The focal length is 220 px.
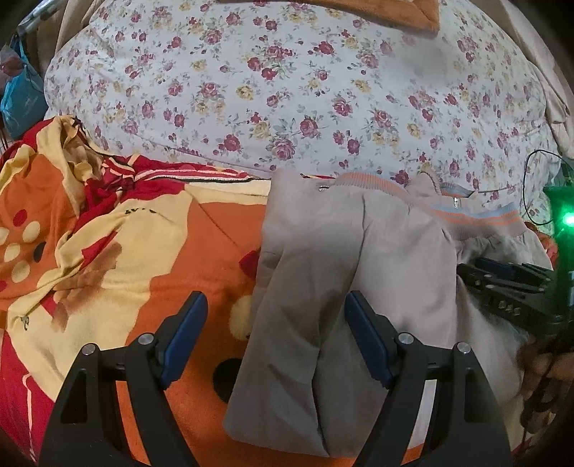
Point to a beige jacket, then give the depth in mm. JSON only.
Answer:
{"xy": [359, 259], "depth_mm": 134}

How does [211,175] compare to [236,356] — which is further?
[211,175]

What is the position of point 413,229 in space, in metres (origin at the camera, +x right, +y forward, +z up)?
(0.117, 0.163, 0.005)

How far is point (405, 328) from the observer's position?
0.109m

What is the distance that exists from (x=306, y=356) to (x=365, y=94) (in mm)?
334

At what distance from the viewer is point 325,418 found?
0.274 feet

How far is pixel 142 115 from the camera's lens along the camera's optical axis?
27.7 centimetres

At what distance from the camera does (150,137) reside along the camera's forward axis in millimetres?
291

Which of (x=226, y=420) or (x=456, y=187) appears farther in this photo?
(x=456, y=187)

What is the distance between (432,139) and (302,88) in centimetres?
22.0

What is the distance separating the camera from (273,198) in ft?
0.720

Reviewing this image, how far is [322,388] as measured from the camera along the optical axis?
93 millimetres

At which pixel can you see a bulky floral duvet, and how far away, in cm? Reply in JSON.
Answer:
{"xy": [287, 90], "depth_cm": 26.4}

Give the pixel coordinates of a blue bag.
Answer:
[22,104]

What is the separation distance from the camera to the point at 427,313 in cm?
11.7

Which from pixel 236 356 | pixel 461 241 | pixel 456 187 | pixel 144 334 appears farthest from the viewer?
pixel 456 187

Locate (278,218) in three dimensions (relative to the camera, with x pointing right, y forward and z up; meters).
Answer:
(0.002, 0.201, 0.015)

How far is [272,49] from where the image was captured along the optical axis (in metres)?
0.247

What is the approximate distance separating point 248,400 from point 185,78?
0.398 m

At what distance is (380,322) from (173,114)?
1.184 ft
